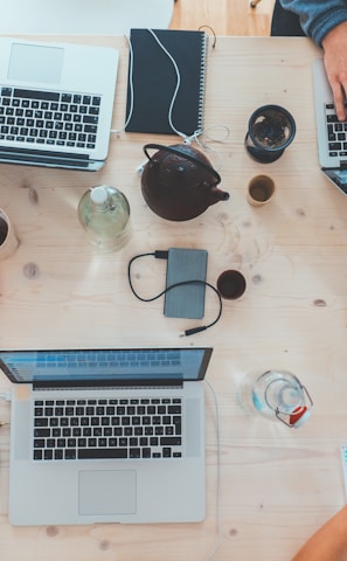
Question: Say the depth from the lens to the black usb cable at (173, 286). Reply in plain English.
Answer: Depth: 4.7 feet.

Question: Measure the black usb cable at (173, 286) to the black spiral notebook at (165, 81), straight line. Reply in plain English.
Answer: Somewhere around 1.3 feet.

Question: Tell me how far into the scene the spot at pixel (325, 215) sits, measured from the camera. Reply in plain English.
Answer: It's 4.9 feet away.

